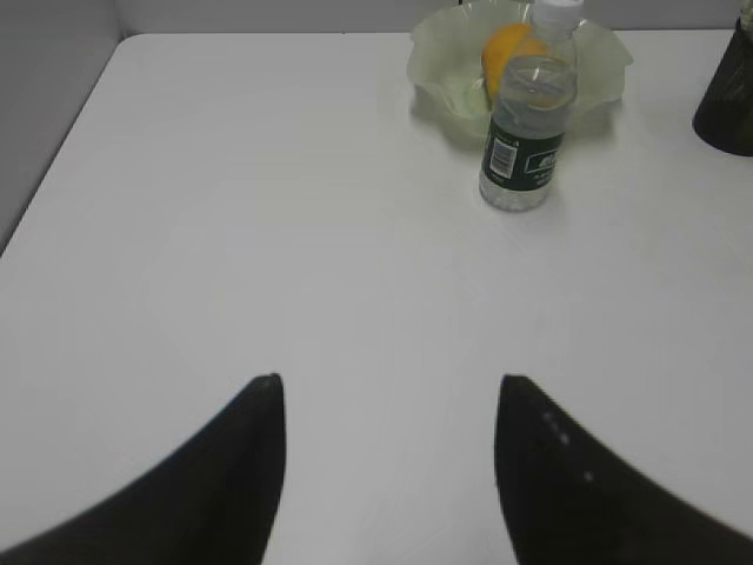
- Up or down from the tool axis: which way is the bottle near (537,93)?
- Up
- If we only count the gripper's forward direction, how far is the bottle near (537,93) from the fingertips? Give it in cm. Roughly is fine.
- 32 cm
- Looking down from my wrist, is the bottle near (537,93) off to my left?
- No
